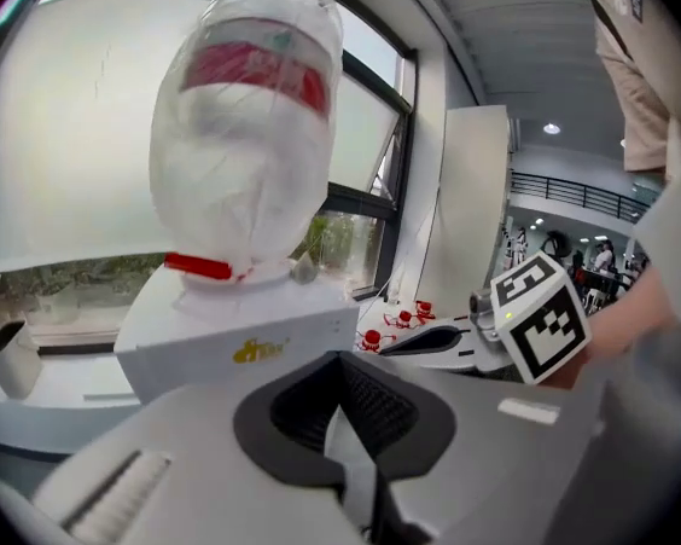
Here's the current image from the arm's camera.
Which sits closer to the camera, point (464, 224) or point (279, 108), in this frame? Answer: point (279, 108)
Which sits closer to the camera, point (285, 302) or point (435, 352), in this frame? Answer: point (435, 352)
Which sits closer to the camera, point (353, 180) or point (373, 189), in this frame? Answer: point (353, 180)
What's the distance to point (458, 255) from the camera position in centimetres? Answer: 104.7 cm
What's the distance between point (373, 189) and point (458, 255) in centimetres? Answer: 79.9 cm
